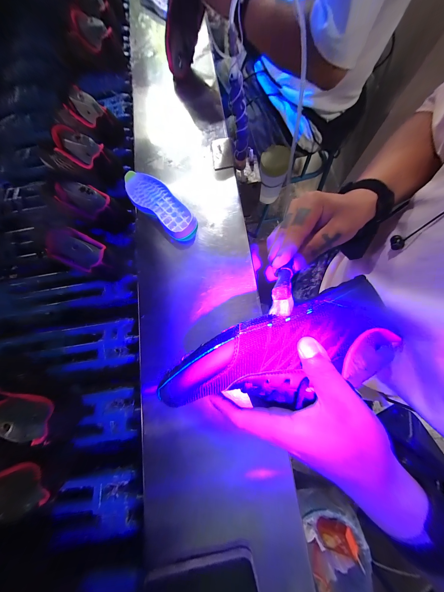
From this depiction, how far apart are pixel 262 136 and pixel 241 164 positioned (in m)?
0.251

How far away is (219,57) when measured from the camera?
66.4cm

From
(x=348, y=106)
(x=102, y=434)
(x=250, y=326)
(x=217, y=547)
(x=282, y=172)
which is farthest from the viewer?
(x=348, y=106)

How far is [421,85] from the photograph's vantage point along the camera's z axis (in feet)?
1.732

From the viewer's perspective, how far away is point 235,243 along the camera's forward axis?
0.390 m

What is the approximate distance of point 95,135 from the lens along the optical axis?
1.663 feet

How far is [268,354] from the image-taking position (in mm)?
162

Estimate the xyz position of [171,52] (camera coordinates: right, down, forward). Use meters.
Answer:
(-0.124, -0.594, 0.455)

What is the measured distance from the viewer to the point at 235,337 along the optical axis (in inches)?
6.14

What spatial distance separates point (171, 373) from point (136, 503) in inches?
14.06

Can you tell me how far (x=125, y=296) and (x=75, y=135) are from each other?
367 mm

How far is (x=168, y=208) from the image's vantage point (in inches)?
16.15

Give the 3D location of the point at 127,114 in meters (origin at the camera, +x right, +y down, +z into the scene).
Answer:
(-0.286, -0.551, 0.566)

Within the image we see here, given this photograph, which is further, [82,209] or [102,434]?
[82,209]

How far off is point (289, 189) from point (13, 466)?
152.5 cm

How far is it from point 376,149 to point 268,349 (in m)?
0.892

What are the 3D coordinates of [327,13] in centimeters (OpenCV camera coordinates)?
(17.3, -46.4, 30.6)

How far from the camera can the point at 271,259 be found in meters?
0.226

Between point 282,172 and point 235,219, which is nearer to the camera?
point 235,219

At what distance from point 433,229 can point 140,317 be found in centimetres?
43.7

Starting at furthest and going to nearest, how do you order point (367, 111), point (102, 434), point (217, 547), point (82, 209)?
point (367, 111) > point (82, 209) > point (102, 434) > point (217, 547)

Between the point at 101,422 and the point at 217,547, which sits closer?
the point at 217,547

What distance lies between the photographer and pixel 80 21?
532 mm
